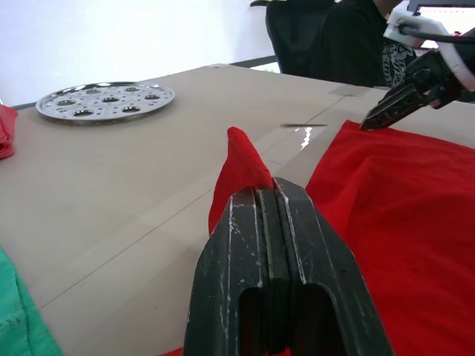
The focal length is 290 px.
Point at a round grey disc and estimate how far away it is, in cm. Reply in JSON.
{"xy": [116, 100], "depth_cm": 50.4}
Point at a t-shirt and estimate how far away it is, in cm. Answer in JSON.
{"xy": [352, 53], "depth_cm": 93.3}
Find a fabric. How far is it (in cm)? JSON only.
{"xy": [25, 337], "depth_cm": 14.4}
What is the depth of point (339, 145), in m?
0.35
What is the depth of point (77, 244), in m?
0.21
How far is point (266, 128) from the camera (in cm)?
40.9
